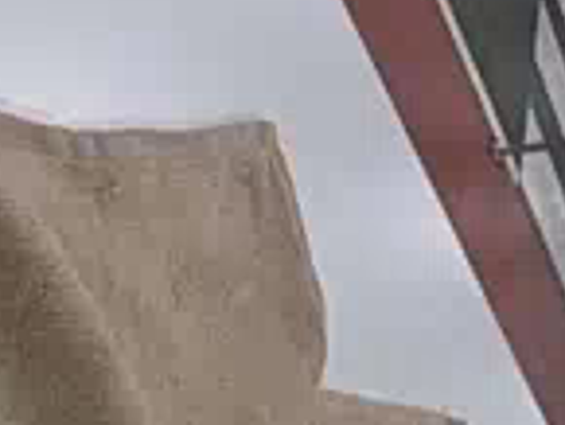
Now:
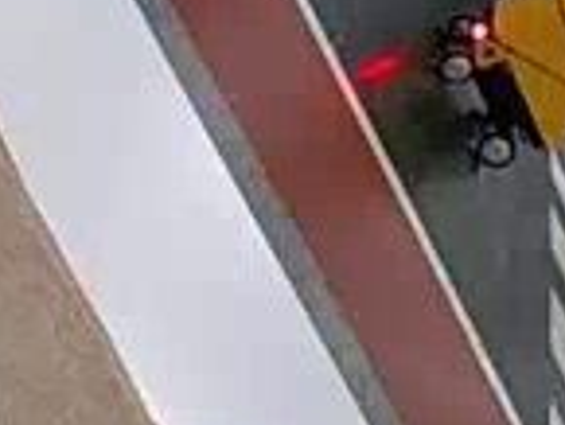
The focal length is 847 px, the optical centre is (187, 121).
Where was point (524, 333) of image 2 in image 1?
[510, 40]
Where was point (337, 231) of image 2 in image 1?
out of view
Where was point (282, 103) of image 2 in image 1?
out of view
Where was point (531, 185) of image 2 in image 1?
out of view
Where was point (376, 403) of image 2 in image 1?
hidden
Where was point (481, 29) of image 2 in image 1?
out of view
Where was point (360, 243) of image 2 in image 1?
out of view
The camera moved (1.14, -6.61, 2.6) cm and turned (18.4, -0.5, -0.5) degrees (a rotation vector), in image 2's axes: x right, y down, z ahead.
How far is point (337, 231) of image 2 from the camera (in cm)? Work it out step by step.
Same point in image 1: out of view, so can't triangulate
Estimated depth ≈ 265.9 cm
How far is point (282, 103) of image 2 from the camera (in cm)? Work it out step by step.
Same point in image 1: out of view, so can't triangulate
Estimated depth ≈ 264.1 cm
